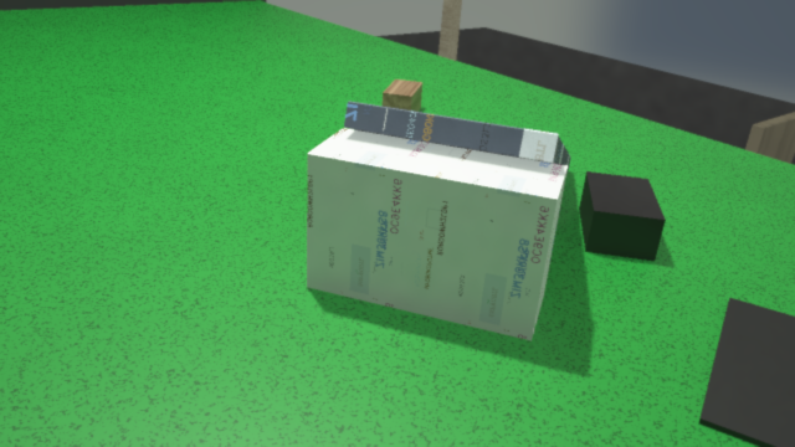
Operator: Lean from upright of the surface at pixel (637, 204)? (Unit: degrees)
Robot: 90 degrees
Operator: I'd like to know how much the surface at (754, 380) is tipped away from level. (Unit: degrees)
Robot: 0 degrees
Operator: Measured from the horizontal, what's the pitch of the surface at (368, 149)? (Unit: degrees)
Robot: 0 degrees
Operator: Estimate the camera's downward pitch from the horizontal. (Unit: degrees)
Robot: 26 degrees
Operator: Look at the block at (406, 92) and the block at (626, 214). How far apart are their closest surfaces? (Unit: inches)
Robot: 7.5 inches
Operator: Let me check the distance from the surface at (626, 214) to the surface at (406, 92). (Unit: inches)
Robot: 10.3 inches
